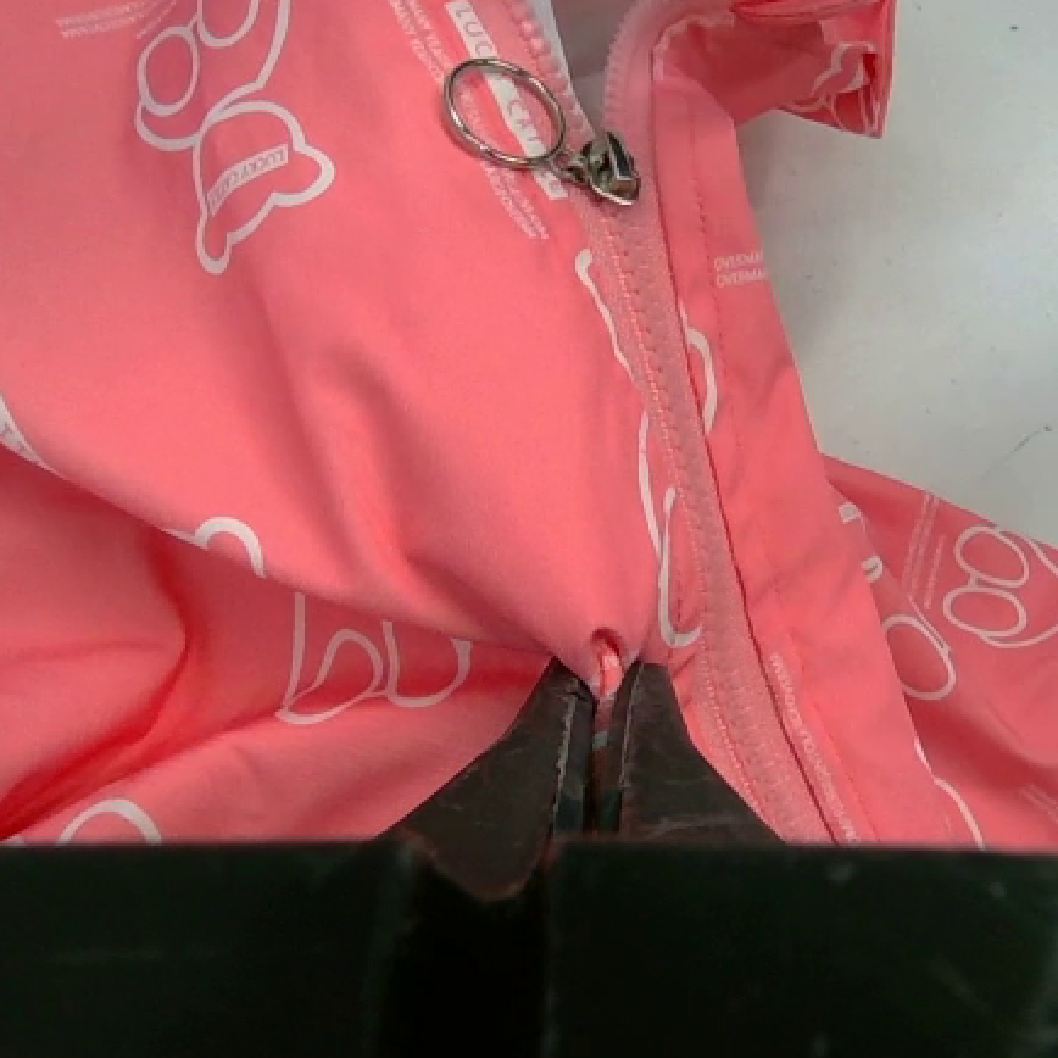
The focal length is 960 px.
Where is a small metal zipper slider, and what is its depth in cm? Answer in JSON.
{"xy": [600, 166], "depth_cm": 16.7}
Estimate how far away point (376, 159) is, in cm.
15.5
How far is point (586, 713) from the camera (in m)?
0.12
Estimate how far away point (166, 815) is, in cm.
15.3
